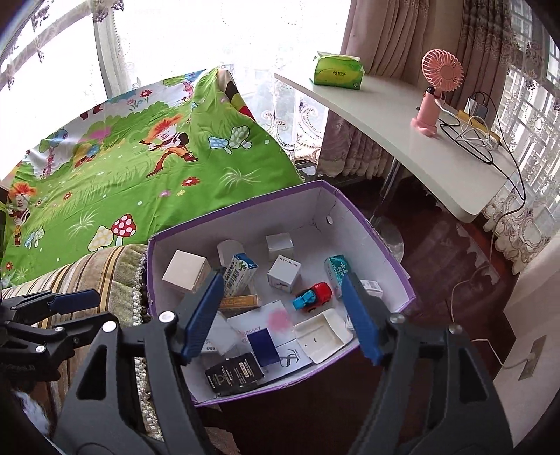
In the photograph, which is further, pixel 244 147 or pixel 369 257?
pixel 244 147

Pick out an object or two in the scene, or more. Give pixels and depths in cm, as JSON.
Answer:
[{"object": "purple bin", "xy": [392, 261], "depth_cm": 26.3}]

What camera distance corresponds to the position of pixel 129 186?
36.3 centimetres

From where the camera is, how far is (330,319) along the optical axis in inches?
11.30

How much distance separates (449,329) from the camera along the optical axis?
58 millimetres

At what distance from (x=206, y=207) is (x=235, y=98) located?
265 millimetres

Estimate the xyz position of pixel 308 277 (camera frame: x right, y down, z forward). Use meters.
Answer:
(0.043, 0.104, 0.364)

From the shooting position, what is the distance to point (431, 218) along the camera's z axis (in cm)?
119.4

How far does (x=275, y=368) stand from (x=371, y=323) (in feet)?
0.771

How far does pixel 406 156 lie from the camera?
27.7 centimetres

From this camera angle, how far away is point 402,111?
1.357ft

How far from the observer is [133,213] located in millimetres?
315

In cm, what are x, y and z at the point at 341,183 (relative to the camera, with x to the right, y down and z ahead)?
(32.3, -18.7, 115.8)

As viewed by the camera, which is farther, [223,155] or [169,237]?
[223,155]

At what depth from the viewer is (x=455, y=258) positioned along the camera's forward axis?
992 mm

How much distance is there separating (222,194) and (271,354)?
0.825 ft

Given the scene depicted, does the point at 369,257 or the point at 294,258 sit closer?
the point at 369,257

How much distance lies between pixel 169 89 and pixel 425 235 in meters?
1.460
